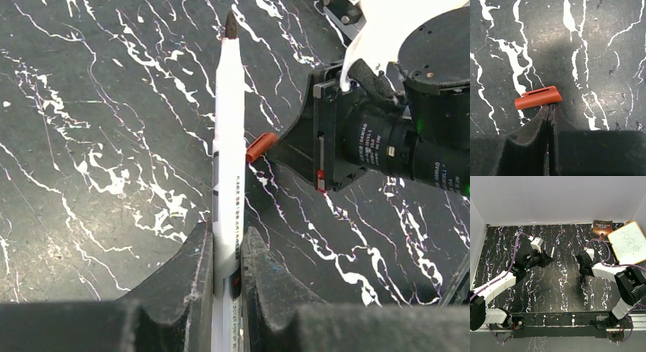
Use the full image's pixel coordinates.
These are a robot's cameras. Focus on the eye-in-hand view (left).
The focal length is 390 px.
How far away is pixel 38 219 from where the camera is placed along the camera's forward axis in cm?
28.1

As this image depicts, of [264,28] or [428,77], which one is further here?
[264,28]

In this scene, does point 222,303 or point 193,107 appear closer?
point 222,303

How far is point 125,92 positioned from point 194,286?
11.66 inches

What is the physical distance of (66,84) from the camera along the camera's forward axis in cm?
32.6

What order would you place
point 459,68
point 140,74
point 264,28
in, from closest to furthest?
1. point 459,68
2. point 140,74
3. point 264,28

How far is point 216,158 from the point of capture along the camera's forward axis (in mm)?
119

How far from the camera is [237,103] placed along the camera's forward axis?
4.38 inches

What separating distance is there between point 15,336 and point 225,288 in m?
0.09

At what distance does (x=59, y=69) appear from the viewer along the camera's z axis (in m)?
0.33

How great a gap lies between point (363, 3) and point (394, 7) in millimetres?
29

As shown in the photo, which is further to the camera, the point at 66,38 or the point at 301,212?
the point at 301,212

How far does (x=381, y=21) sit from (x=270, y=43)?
0.20m

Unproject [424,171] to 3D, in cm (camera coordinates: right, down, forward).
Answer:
(12.7, -0.3, 25.9)

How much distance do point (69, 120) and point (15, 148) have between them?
0.154ft

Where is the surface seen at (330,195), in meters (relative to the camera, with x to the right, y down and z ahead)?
(0.105, 0.021, 0.427)

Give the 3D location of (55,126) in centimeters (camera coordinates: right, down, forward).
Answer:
(-14.3, -3.9, 30.9)

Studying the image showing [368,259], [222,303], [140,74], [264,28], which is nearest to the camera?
[222,303]

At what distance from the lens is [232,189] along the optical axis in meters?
0.12

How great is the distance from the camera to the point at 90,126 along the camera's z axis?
0.32m

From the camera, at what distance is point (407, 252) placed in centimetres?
45.7

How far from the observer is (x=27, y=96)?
30.7 cm

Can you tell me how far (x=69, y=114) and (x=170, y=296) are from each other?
27.9 cm
